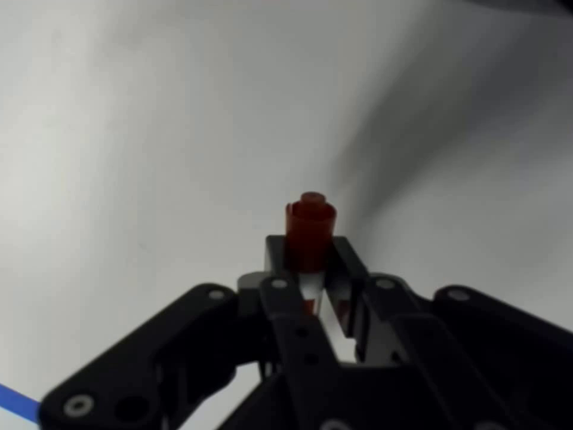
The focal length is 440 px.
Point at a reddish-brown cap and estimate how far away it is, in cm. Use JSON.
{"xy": [311, 214], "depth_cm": 15.9}
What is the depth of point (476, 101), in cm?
19.4
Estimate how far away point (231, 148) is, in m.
0.215
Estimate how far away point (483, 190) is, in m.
0.212
